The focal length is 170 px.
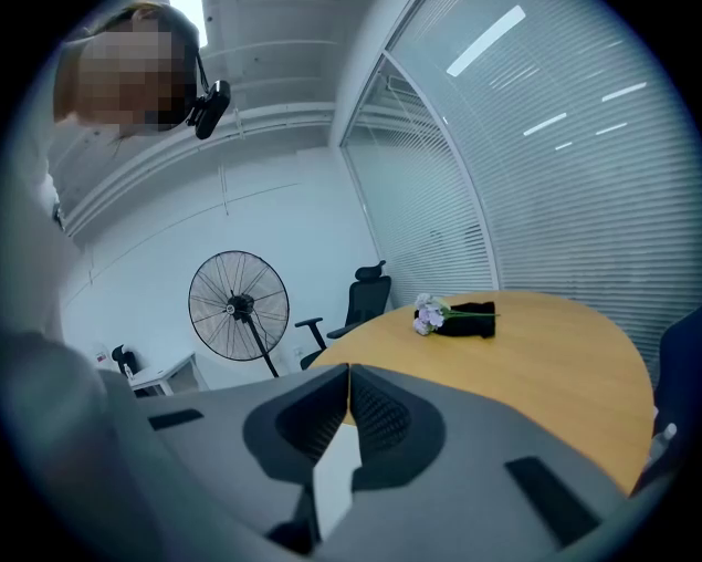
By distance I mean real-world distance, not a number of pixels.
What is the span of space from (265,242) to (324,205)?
0.755 metres

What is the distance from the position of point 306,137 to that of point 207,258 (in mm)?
1903

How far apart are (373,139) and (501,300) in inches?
57.51

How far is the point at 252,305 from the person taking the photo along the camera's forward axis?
106.9 cm

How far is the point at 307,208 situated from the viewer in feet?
5.562

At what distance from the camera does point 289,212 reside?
1647 mm

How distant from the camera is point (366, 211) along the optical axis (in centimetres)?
163.5

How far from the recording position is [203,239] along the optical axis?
1393 millimetres

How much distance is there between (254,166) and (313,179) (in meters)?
0.730

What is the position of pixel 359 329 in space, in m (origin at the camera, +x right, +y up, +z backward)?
(0.044, -0.243, -0.815)

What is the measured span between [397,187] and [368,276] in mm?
759

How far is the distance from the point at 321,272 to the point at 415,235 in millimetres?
1003

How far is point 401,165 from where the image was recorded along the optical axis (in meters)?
0.982

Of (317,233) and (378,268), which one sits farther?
(317,233)

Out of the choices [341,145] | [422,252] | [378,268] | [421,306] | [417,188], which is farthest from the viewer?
[341,145]

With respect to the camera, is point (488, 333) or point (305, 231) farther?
point (305, 231)

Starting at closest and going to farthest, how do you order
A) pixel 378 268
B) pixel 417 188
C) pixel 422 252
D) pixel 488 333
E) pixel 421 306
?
pixel 488 333, pixel 421 306, pixel 417 188, pixel 422 252, pixel 378 268

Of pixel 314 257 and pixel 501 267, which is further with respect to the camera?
pixel 314 257

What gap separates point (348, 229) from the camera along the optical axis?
70.41 inches

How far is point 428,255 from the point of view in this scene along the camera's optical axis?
1066mm

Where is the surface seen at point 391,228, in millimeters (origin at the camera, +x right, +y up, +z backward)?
(349, 449, -1354)

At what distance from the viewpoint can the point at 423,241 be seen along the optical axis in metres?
1.068

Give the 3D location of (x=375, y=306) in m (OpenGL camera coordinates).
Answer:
(0.191, -0.205, -1.285)
